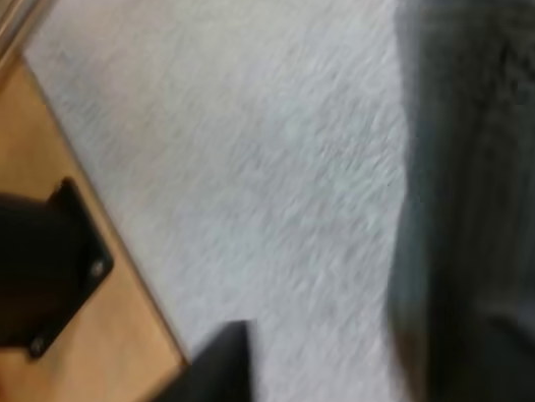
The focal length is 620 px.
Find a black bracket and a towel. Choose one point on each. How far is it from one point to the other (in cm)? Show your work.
Black bracket: pixel (43, 275), depth ~ 33.9 cm
Towel: pixel (525, 230), depth ~ 22.2 cm
Difference in the image plane ~ 22.7 cm
Depth difference = 33.9 - 22.2 = 11.7 cm
Distance = sqrt(difference in the image plane**2 + depth difference**2) = sqrt(22.7**2 + 11.7**2) = 25.5 cm
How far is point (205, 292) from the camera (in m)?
0.310
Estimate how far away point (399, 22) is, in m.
0.272
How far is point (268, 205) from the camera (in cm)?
29.7
